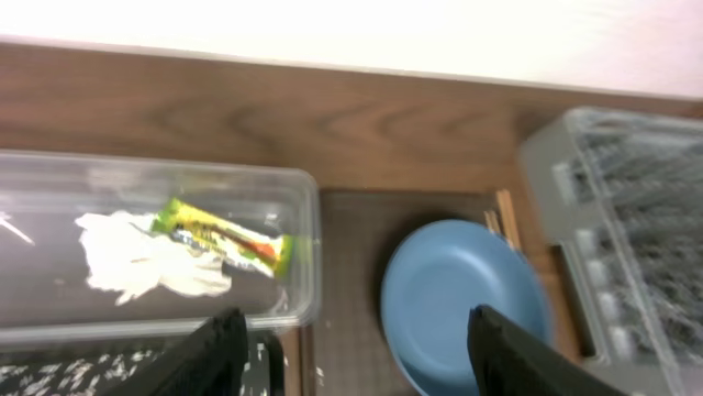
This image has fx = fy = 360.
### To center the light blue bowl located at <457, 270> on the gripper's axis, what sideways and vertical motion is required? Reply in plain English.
The sideways and vertical offset from the gripper's axis to the light blue bowl located at <457, 270> is 12.8cm to the right and 20.2cm down.

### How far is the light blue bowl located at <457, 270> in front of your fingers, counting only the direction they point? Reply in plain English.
Approx. 28.8cm.

